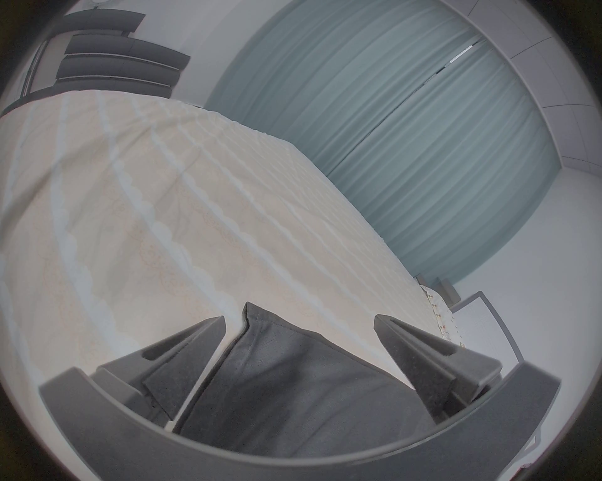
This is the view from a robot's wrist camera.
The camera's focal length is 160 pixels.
- the point at x=432, y=294–the point at x=222, y=374 distance (m): 1.470
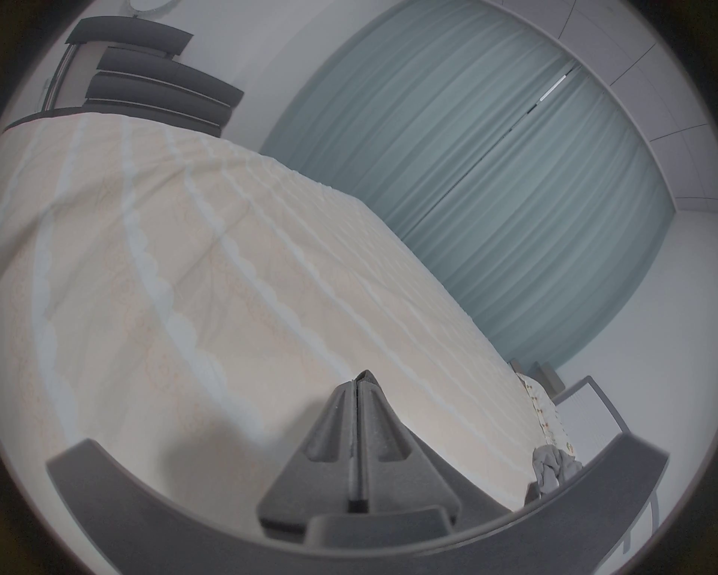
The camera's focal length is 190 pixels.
- the point at x=242, y=202–the point at x=371, y=241 distance (m): 0.360
